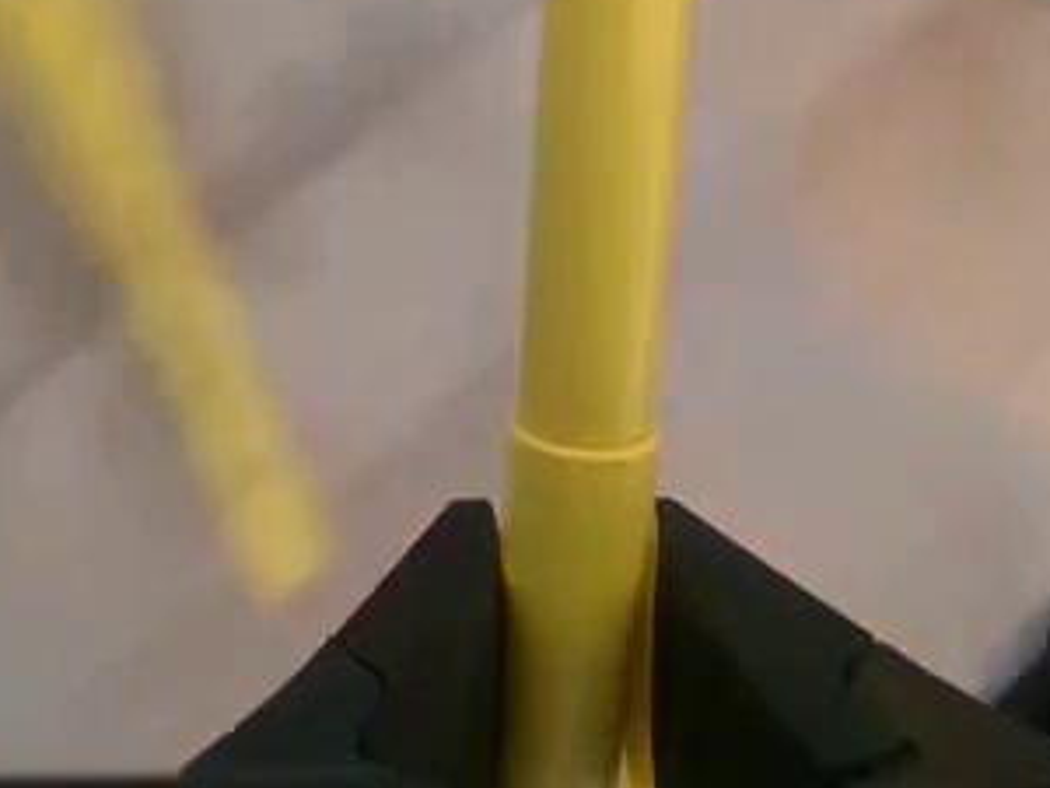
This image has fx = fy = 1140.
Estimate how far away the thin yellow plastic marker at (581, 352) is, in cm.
9.0
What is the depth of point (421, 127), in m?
0.190
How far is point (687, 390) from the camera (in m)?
0.226
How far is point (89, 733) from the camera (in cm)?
19.3
